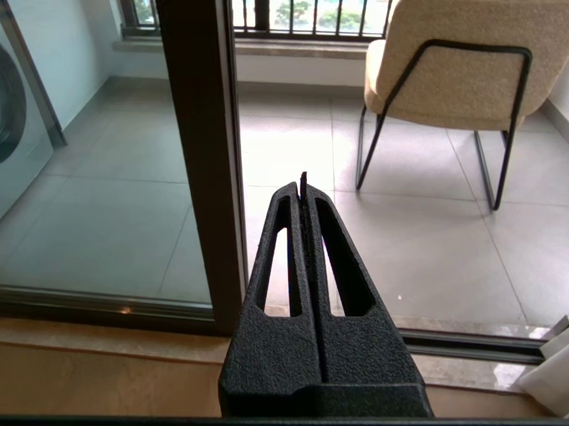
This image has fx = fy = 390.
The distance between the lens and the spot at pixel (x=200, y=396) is 102.8 centimetres.
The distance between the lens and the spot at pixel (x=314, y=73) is 227.8 centimetres.
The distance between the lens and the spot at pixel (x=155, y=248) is 94.0 centimetres.
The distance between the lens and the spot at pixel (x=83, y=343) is 111.5 centimetres.
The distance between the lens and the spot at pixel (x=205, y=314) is 111.2 centimetres.
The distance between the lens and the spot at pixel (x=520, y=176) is 185.2 centimetres.
